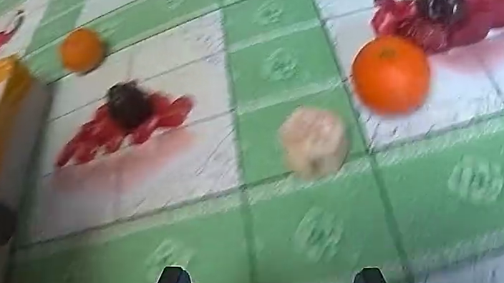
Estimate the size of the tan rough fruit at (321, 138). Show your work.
Actual size ≈ 2.7 cm
Endpoints: (283, 149), (346, 132)
Apparent size = sqrt((346 - 283)^2 + (149 - 132)^2) = 65 px
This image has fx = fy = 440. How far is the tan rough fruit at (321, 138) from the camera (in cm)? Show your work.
Depth = focal length * actual size / apparent size = 440 * 2.7 / 65 = 18.3 cm
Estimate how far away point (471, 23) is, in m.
0.208
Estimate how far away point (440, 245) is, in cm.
15.4
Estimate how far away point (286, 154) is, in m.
0.184
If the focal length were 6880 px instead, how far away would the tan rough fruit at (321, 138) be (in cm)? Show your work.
Depth = focal length * actual size / apparent size = 6880 * 2.7 / 65 = 285.8 cm
